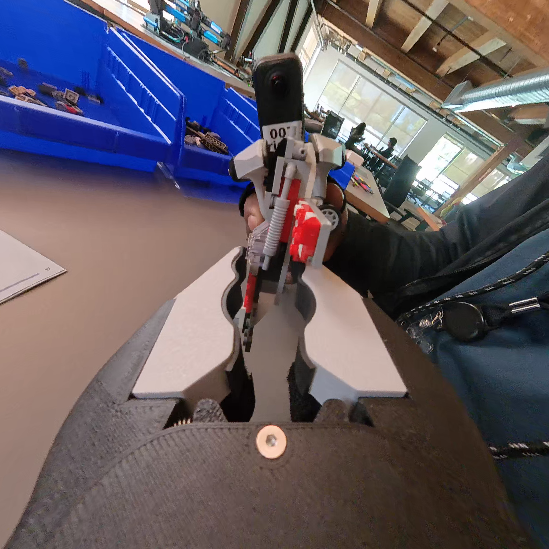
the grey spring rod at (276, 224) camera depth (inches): 5
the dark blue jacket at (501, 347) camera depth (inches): 7
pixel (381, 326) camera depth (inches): 3
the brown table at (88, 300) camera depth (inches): 7
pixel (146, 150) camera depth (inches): 12
